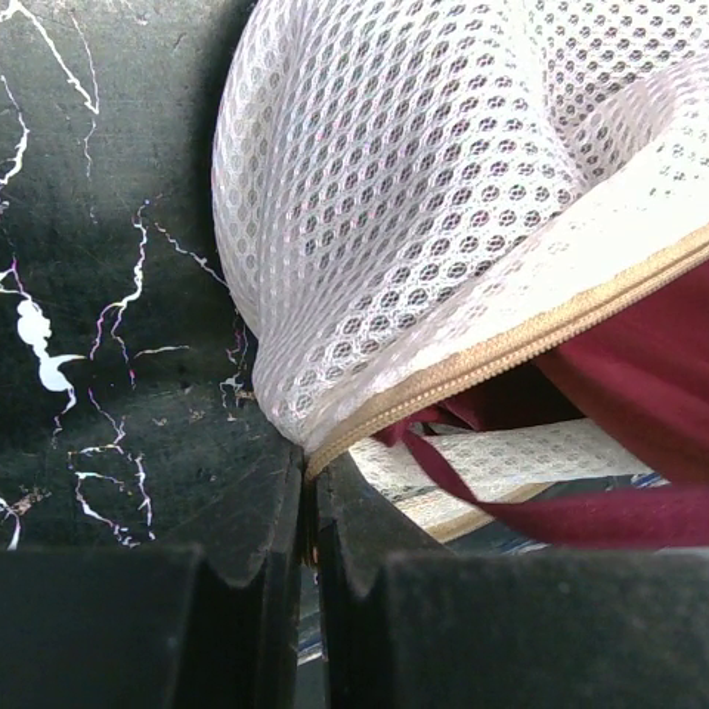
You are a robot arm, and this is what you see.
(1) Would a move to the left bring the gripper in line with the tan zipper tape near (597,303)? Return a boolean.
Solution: false
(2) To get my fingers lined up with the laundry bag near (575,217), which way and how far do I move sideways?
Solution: Looks like 4.4 cm to the right.
